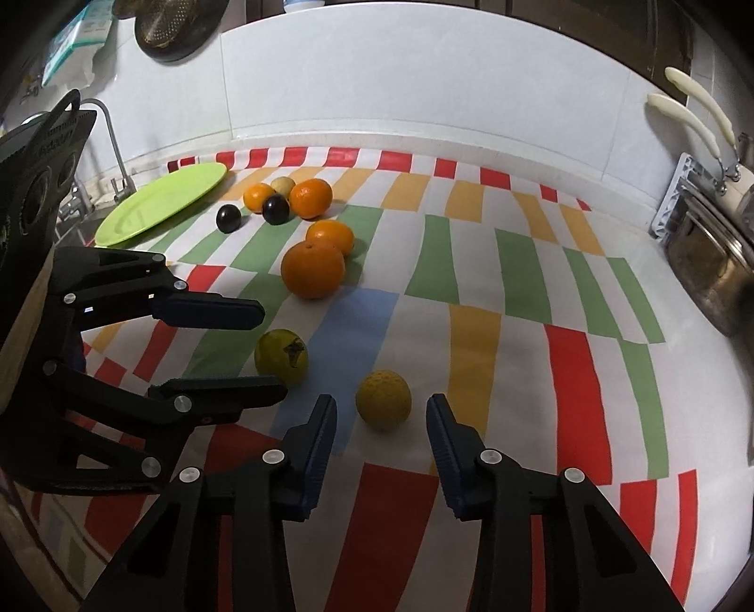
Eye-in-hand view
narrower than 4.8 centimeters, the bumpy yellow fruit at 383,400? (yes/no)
Yes
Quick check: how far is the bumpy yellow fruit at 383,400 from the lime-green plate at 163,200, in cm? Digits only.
42.2
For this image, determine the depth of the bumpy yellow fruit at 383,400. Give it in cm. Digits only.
12.0
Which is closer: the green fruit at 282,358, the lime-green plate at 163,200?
green fruit
